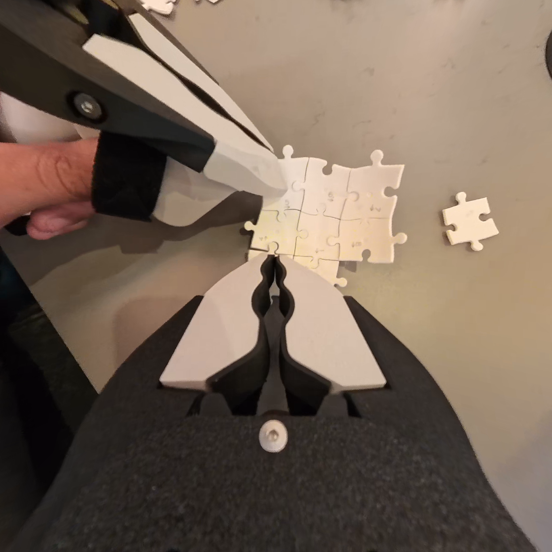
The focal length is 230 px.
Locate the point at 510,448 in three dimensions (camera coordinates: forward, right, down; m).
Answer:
(0.132, 0.134, 0.099)

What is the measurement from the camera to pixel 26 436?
0.443ft

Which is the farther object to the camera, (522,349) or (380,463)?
(522,349)

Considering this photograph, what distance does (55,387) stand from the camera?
16.4 centimetres

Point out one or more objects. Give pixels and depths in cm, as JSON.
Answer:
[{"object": "puzzle panel", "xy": [325, 209], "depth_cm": 13.9}]

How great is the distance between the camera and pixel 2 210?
0.09 m

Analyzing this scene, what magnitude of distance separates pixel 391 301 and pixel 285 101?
0.16 m

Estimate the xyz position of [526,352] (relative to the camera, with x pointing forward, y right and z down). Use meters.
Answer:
(0.139, 0.151, 0.046)

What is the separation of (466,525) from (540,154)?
0.22 meters

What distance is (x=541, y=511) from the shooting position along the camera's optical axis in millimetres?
127

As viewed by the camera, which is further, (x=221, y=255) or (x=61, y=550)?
(x=221, y=255)

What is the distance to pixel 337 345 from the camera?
0.243 feet

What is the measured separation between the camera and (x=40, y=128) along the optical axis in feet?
0.29

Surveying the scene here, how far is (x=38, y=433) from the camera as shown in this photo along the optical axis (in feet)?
0.46

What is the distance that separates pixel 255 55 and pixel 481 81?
16.2cm

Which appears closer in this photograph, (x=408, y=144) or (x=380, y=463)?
(x=380, y=463)

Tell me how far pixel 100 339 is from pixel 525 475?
0.26 metres

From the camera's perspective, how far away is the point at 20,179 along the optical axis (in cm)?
8.2
